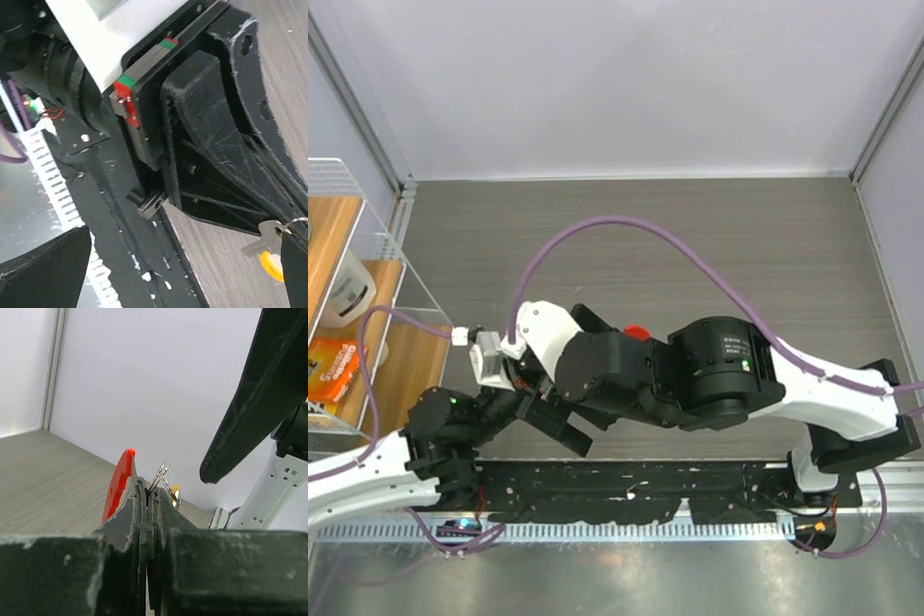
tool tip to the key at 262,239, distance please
My estimate: 2.4 inches.

